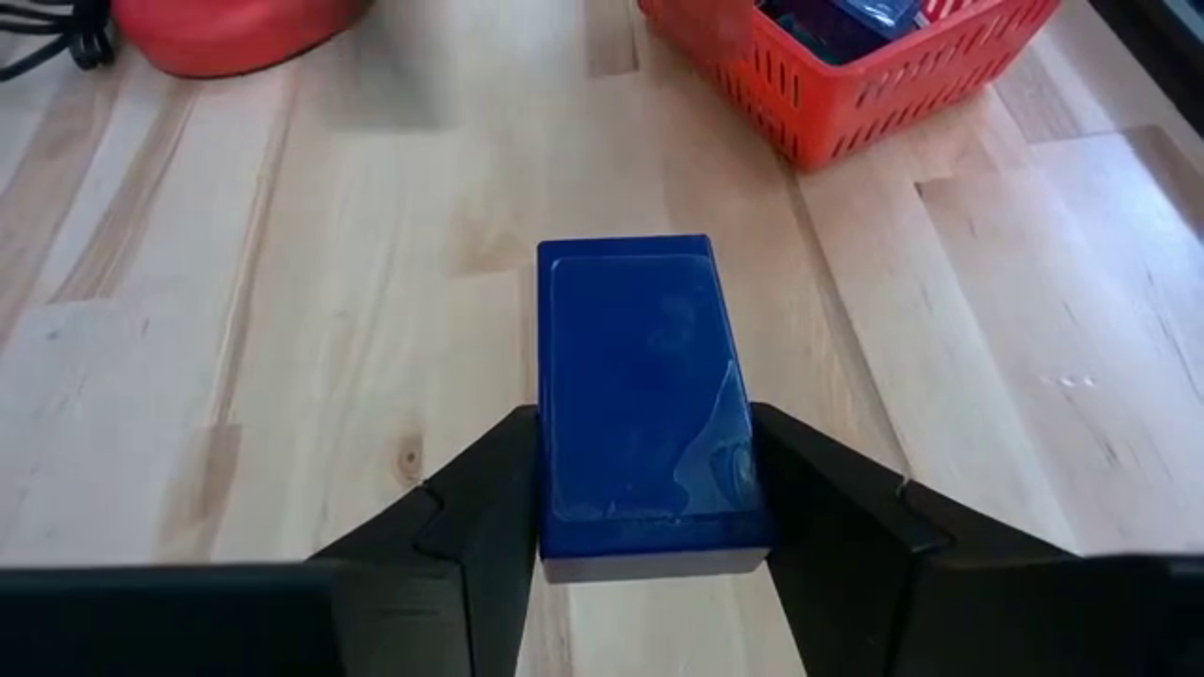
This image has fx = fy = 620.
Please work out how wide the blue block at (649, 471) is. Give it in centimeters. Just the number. 3.3
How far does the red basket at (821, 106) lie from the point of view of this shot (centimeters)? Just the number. 19.2
